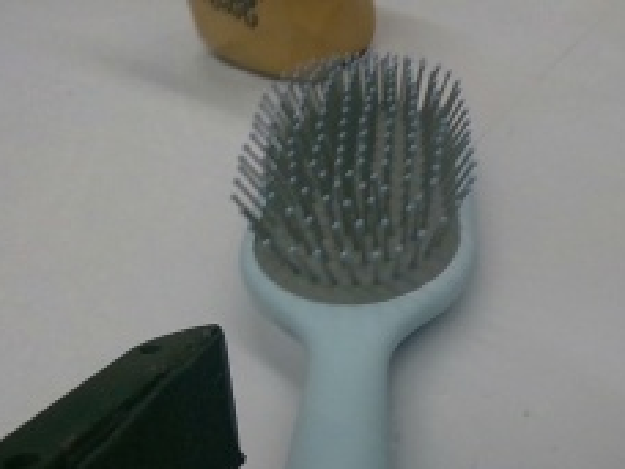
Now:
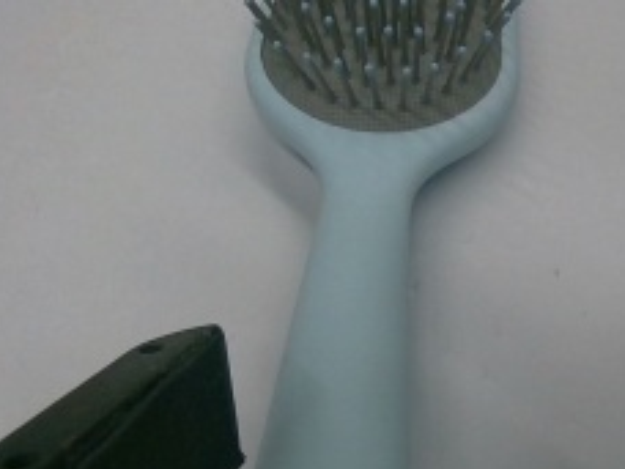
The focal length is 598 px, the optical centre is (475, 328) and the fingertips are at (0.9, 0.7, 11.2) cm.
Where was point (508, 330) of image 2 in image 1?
out of view
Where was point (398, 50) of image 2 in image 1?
[369, 236]
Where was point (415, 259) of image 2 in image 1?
[394, 414]
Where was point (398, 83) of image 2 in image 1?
[371, 263]
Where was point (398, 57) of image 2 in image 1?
[369, 242]
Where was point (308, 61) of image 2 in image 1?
[293, 253]
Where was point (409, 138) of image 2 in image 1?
[383, 307]
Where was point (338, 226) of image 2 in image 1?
[323, 383]
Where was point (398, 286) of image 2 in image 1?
[378, 439]
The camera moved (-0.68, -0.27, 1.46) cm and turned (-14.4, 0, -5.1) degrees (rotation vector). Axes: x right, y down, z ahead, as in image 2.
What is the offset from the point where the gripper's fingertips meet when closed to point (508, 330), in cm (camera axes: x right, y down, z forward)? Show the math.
In image 1: out of view, so can't triangulate
Depth: about 14.1 cm
Right of the camera = (x - centre x) * depth / focal length = (508 - 475) * 14.1 / 598 = 0.8 cm
Down from the camera = (y - centre y) * depth / focal length = (330 - 328) * 14.1 / 598 = 0.0 cm
From the fingertips = (right, down, depth) - fingertips = (0.8, 0.0, 14.1) - (0.9, 0.7, 11.2) = (-0.1, -0.7, 2.9) cm
Would closing now pinch that exact spot? no
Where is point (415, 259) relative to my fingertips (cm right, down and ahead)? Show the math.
In image 1: (394, 414)
Lens distortion: small
Corrected for the turn = (394, 414) rotated by (14.4, 0, 5.1) degrees = (394, 256)
Disparity in x = 394 - 415 = -21 px
Pixels from centre = 394 - 475 = -81 px
Depth = (focal length * move right - pixels from centre * move ahead) / disparity = (598 * (-0.68) - (-81) * 1.46) / (-21) = (-406.64 - (-118.26)) / (-21) = -288.38 / (-21) = 13.7 cm
Right of the camera = (x - centre x) * depth / focal length = (415 - 475) * 13.7 / 598 = -1.4 cm
Down from the camera = (y - centre y) * depth / focal length = (259 - 328) * 13.7 / 598 = -1.6 cm
From the fingertips = (right, down, depth) - fingertips = (-1.4, -1.6, 13.7) - (0.9, 0.7, 11.2) = (-2.3, -2.3, 2.5) cm
Would closing now pinch that exact spot? no
